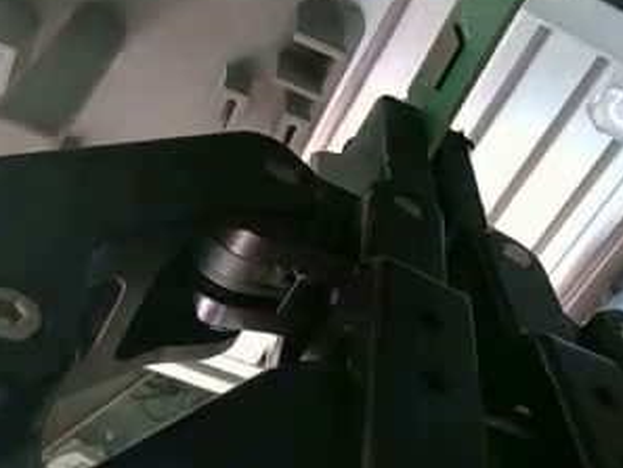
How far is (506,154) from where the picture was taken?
49.5 cm

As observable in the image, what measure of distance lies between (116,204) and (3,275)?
0.018 meters

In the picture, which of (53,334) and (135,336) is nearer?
(53,334)

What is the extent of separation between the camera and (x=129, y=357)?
10.5 centimetres

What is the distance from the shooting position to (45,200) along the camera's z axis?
9.1 centimetres

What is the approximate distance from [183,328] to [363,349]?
1.23 inches

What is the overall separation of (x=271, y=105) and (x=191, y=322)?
37.3 cm

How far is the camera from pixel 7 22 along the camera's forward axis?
0.433 m

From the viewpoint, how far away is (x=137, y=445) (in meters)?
0.074

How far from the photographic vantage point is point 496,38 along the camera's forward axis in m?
0.154

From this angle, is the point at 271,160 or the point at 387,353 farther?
the point at 271,160

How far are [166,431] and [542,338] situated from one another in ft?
0.163

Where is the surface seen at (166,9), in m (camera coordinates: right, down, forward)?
(-0.077, -0.121, 0.446)

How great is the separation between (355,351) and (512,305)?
0.034 metres

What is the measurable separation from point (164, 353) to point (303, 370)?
0.092ft

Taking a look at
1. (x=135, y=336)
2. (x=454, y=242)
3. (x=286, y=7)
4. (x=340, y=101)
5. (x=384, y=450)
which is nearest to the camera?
(x=384, y=450)

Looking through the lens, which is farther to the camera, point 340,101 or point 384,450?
point 340,101

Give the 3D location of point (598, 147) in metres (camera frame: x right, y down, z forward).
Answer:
(0.173, -0.052, 0.490)

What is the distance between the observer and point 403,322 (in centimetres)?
9.2

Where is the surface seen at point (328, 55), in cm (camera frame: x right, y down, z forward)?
(0.9, -9.3, 43.0)

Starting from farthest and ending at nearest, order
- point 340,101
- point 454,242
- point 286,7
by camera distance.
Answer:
point 340,101, point 286,7, point 454,242

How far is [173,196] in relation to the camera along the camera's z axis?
0.102m

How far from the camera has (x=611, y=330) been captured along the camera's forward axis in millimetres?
121
